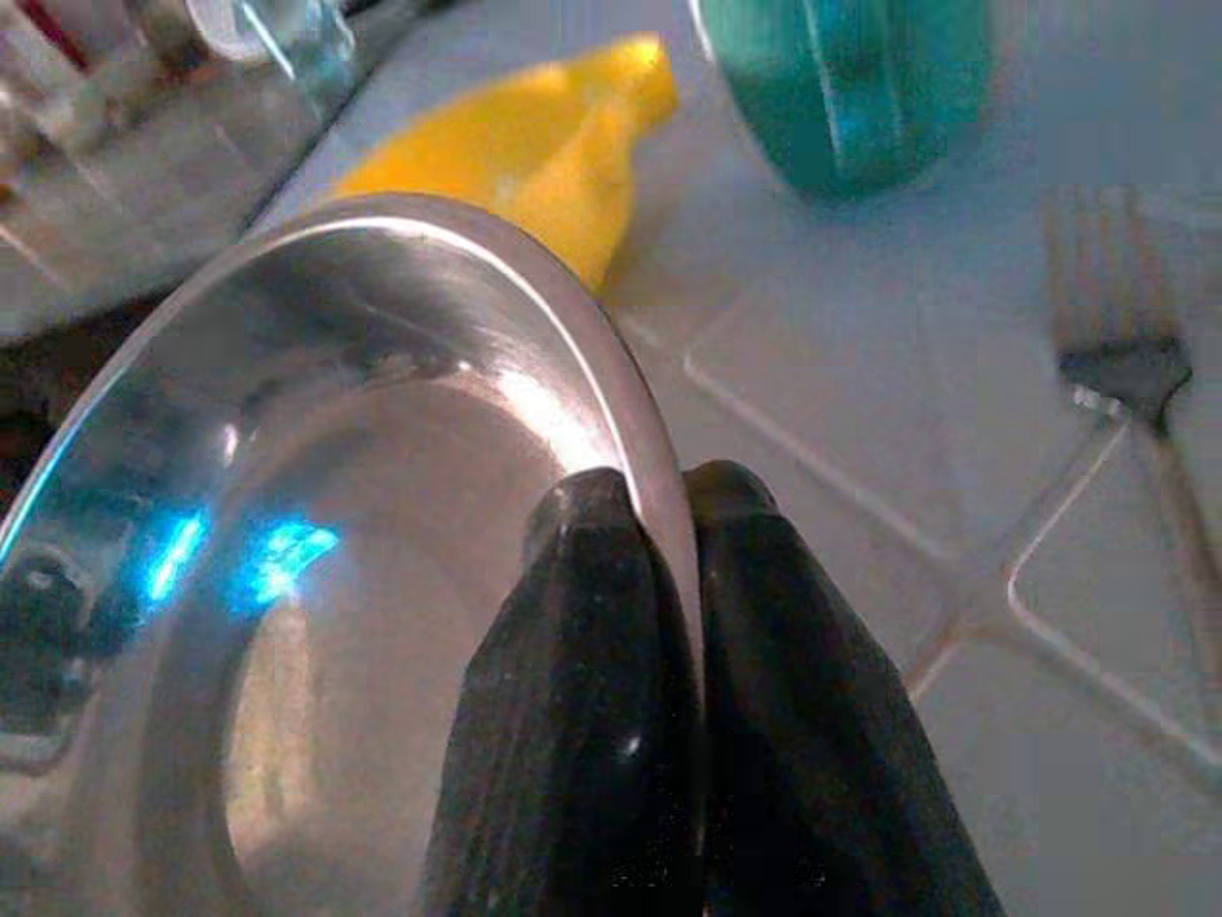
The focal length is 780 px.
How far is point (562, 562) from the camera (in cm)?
6.9
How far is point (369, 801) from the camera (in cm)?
12.9
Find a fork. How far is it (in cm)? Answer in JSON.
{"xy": [1146, 411], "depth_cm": 14.1}
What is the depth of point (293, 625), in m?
0.154
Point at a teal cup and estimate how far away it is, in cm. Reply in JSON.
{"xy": [852, 88], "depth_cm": 18.4}
